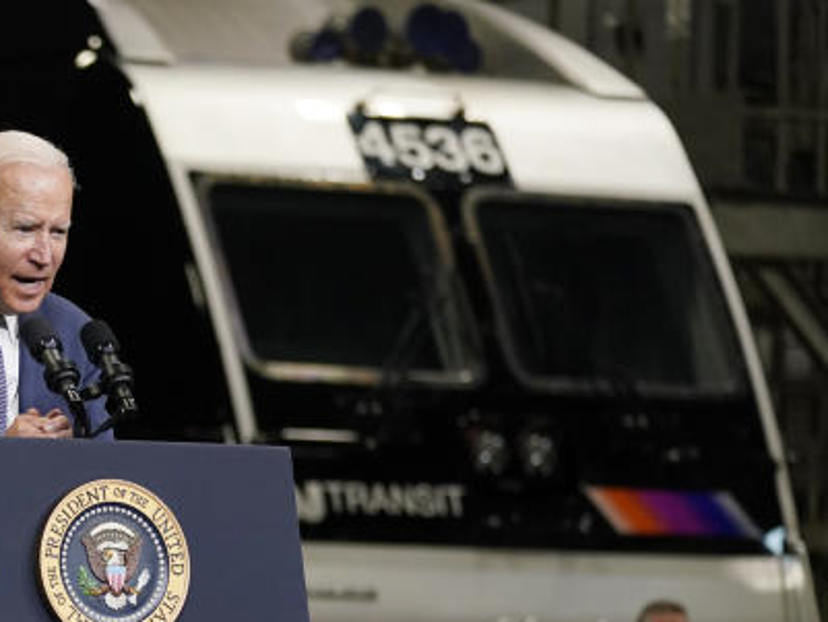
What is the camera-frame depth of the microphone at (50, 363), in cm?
1053.6
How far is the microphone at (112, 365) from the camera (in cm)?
1042.9
